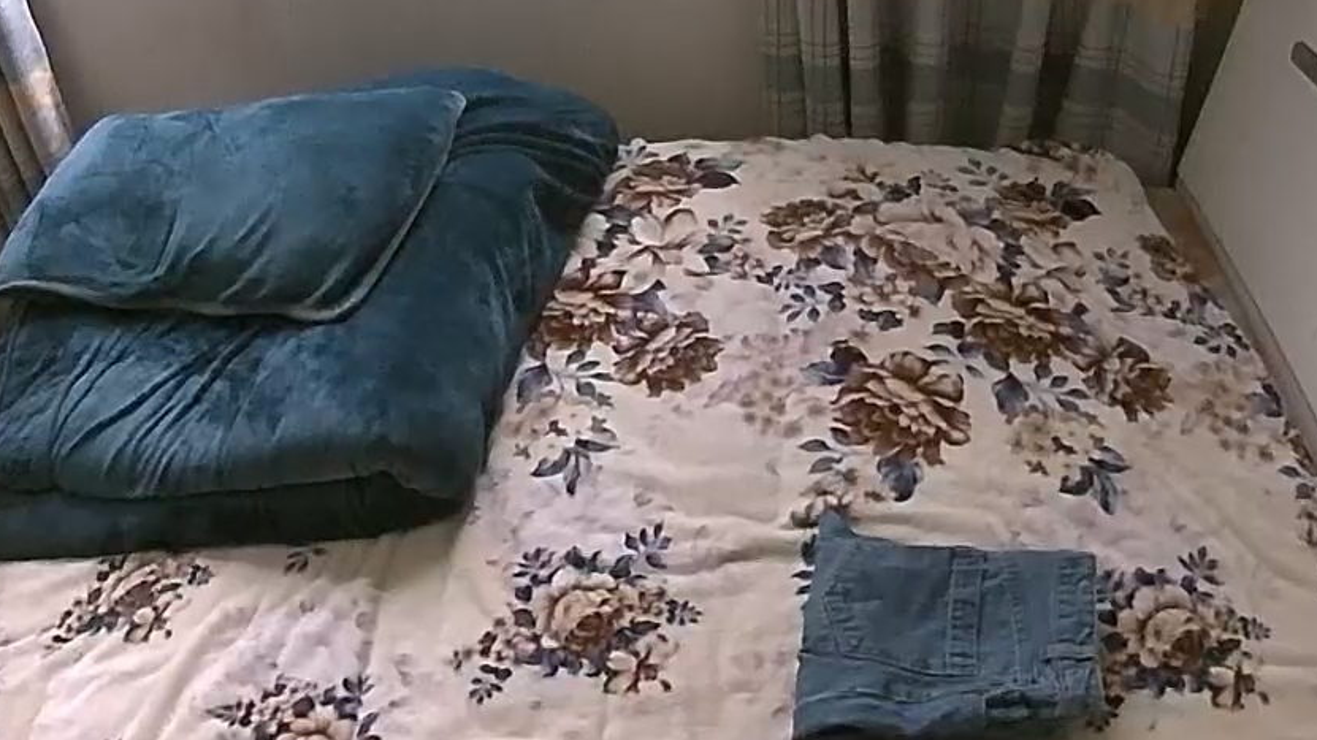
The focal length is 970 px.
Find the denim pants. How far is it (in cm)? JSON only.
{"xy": [945, 639], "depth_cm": 84.2}
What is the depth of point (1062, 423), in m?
1.06
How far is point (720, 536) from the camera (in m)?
0.99
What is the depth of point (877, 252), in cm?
128.5
